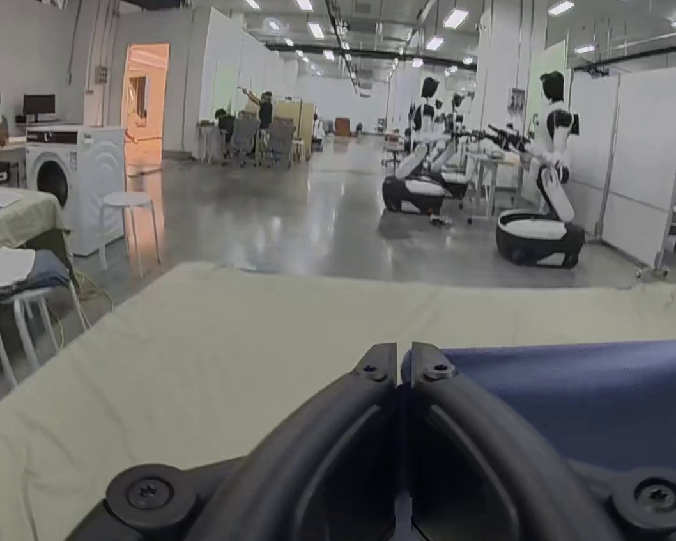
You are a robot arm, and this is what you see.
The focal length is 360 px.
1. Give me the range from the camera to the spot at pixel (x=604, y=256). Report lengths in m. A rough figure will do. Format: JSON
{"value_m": 2.8}
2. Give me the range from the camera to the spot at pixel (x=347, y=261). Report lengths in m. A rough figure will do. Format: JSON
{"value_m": 2.8}
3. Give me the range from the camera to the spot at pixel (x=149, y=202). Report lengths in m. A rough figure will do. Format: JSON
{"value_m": 2.1}
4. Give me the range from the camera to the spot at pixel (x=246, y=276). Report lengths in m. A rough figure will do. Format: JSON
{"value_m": 1.2}
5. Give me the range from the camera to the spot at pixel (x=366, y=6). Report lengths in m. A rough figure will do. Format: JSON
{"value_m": 7.1}
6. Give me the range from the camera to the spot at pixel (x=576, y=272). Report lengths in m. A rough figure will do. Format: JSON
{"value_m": 2.5}
